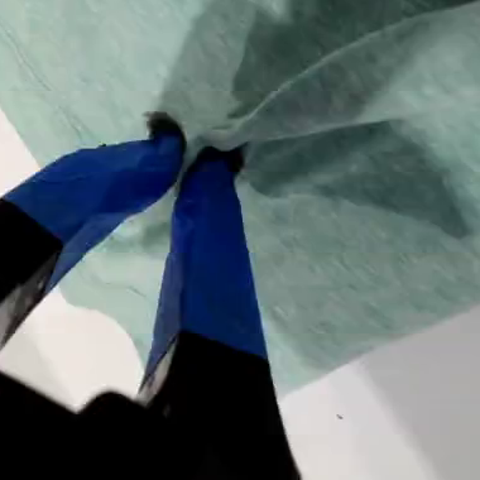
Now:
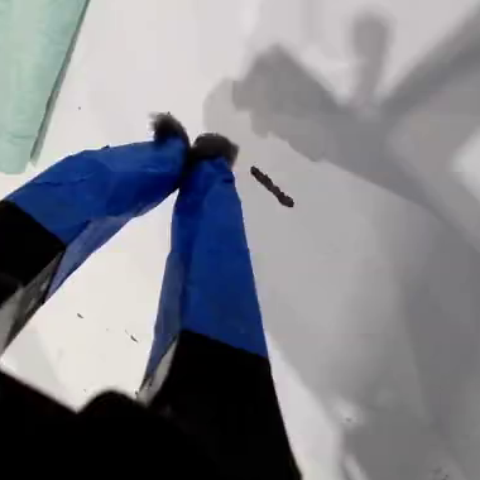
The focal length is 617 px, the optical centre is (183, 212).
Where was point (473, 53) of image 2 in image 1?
out of view
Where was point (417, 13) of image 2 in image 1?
out of view
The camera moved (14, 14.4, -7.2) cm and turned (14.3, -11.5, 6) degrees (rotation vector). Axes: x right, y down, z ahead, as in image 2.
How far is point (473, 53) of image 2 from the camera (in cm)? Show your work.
Match in image 1: out of view, so can't triangulate
Depth: about 11.1 cm
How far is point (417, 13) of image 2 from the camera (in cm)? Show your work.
Match in image 1: out of view, so can't triangulate
Depth: about 11.7 cm
